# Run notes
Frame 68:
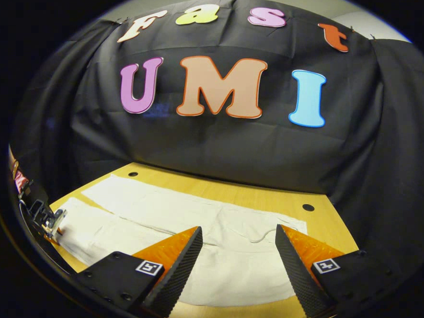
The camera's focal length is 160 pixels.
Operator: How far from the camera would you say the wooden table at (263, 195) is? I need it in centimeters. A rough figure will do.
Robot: 60 cm
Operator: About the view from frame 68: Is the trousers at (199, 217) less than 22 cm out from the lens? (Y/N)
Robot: N
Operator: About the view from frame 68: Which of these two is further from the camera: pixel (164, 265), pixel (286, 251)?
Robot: pixel (286, 251)
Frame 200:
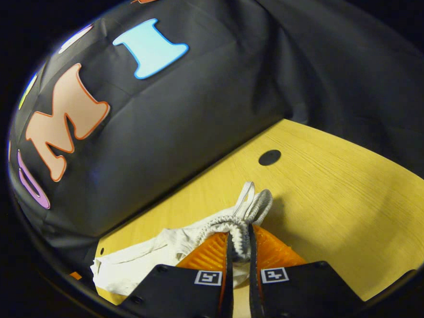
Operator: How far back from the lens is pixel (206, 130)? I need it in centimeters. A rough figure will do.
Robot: 40 cm
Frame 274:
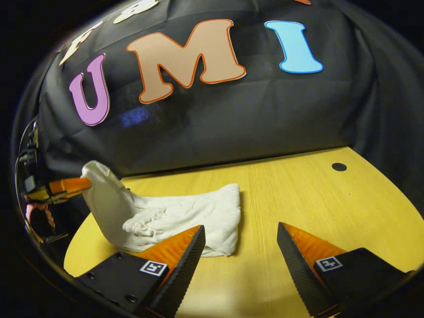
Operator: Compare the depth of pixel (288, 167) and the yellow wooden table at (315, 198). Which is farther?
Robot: pixel (288, 167)
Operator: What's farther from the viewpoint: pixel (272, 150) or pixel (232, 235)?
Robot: pixel (272, 150)
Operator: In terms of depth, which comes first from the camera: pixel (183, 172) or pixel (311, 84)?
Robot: pixel (311, 84)
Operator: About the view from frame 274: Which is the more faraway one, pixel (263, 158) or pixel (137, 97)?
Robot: pixel (263, 158)
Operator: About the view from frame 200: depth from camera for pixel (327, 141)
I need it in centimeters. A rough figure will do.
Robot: 25 cm
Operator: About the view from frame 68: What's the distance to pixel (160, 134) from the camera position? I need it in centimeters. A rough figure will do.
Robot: 70 cm
